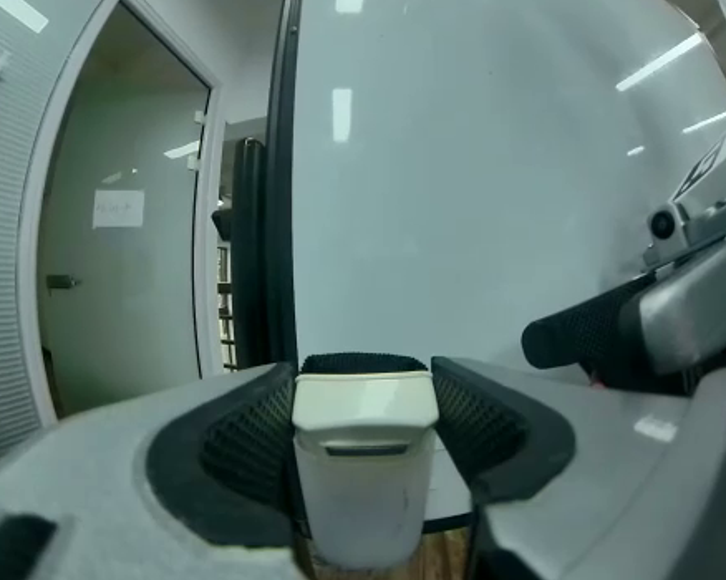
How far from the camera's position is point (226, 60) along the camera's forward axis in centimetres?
109.0

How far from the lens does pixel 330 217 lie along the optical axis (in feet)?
0.507

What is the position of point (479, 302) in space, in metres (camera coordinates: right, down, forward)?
(0.078, 0.010, 0.162)

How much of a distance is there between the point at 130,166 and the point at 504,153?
1.532m

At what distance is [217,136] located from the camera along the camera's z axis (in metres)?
1.257

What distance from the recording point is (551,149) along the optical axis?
5.97 inches

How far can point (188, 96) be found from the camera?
100.9 cm

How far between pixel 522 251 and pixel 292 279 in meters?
0.159

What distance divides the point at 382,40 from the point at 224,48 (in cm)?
187.0

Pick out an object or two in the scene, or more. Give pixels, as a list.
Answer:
- eraser (363, 479)

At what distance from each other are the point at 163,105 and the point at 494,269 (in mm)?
1692

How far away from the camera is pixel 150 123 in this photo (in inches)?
34.30

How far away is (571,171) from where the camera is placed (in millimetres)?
154

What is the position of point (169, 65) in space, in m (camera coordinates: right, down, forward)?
(-1.080, -1.196, 0.810)

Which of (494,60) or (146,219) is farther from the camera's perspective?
(146,219)

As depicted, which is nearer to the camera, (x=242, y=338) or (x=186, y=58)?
(x=242, y=338)

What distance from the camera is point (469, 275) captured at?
0.160 meters

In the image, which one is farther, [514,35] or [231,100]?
[231,100]
